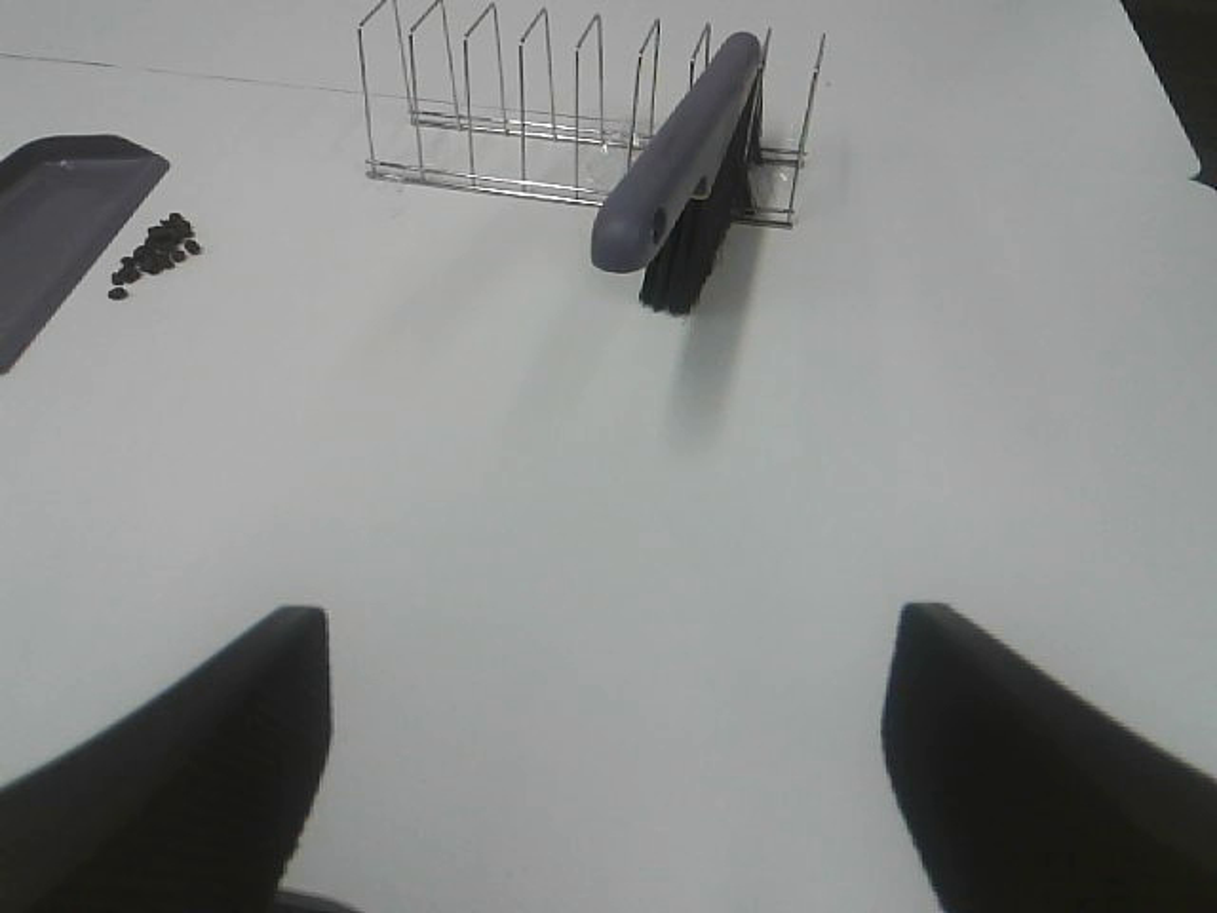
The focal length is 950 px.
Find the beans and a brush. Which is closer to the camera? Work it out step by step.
Beans: at (154, 250), depth ~ 59.9 cm
Brush: at (685, 160), depth ~ 45.6 cm
Depths: 45.6 < 59.9
Closer to the camera: brush
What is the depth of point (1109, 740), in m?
0.086
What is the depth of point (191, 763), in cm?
8.2
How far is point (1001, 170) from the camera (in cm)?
70.5
